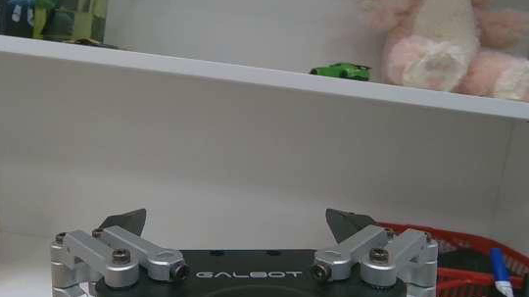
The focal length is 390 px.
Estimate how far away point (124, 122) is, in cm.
69.3
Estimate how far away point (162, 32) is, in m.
0.67
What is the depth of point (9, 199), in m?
0.71
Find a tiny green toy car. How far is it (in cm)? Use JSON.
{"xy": [340, 70], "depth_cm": 49.0}
